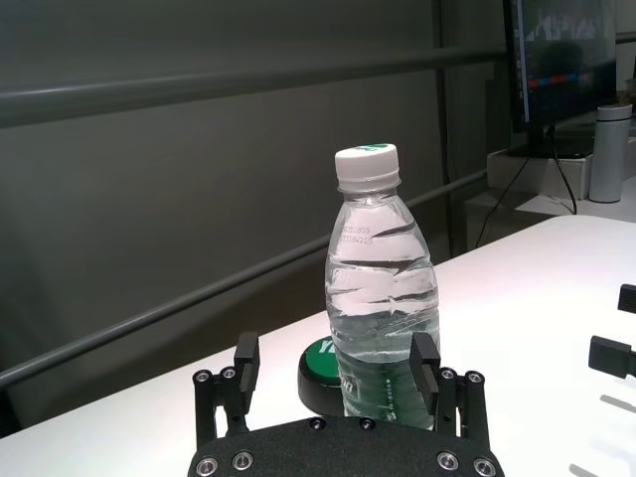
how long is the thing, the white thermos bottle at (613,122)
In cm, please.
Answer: close to 21.9cm
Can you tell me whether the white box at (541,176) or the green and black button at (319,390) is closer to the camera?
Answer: The green and black button is the nearer one.
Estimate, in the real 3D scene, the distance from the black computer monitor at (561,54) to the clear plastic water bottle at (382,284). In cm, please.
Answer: Around 104.5cm, point to point.
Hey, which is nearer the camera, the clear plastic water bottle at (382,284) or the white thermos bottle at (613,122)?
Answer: the clear plastic water bottle
